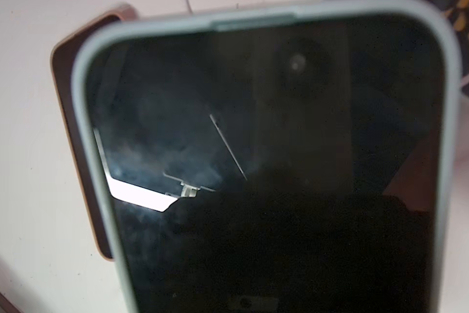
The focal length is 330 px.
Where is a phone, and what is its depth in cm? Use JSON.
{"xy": [268, 125], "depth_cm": 6.4}
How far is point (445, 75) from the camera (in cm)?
6.0
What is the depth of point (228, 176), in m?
0.068
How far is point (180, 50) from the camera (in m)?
0.061
